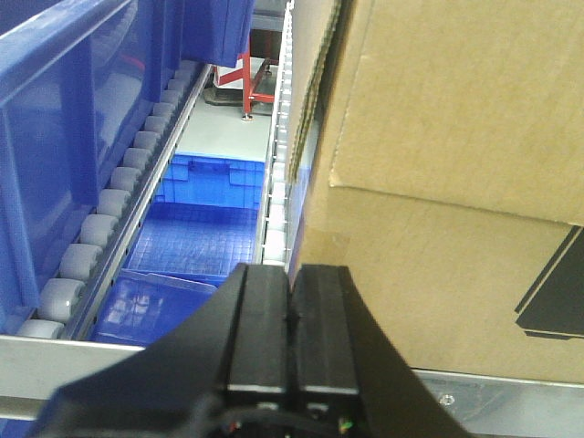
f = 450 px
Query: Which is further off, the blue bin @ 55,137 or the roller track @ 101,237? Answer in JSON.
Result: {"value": "roller track"}
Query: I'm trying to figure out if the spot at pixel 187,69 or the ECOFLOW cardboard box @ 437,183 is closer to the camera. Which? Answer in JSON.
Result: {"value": "ECOFLOW cardboard box @ 437,183"}
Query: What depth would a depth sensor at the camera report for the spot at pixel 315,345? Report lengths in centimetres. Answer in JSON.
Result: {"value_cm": 8.1}
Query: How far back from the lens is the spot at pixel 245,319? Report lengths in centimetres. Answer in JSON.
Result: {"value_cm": 9.0}
